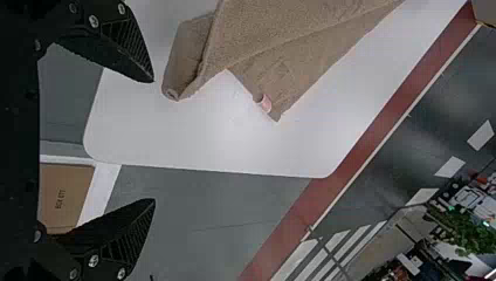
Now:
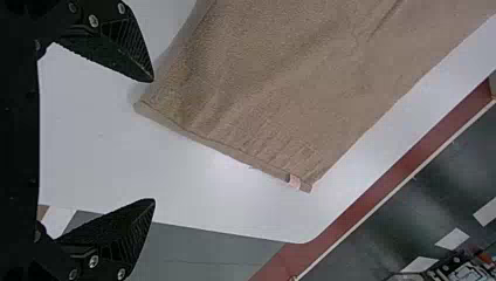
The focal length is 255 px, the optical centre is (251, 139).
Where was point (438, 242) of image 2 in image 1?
[437, 173]
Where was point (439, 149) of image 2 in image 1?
[429, 83]
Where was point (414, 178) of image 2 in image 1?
[409, 115]
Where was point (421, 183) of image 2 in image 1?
[415, 118]
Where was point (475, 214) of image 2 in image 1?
[469, 140]
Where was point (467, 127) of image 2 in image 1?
[454, 56]
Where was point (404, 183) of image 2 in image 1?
[399, 122]
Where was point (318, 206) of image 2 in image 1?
[332, 142]
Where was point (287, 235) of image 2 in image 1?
[309, 172]
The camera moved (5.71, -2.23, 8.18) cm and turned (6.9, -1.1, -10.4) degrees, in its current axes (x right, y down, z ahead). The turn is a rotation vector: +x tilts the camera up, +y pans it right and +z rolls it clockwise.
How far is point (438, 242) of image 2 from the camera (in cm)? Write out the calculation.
Match in image 1: (437, 173)
Lens distortion: small
With the camera's turn undone = (437, 173) rotated by (-6.9, 1.1, 10.4) degrees = (438, 241)
Disparity in y = 241 - 242 = -1 px, too small to triangulate
Estimated depth ~ 538.4 cm
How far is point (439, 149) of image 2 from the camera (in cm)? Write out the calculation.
Match in image 1: (429, 83)
Lens distortion: small
With the camera's turn undone = (429, 83) rotated by (-6.9, 1.1, 10.4) degrees = (439, 147)
Disparity in y = 147 - 149 = -2 px, too small to triangulate
Estimated depth ~ 257.6 cm
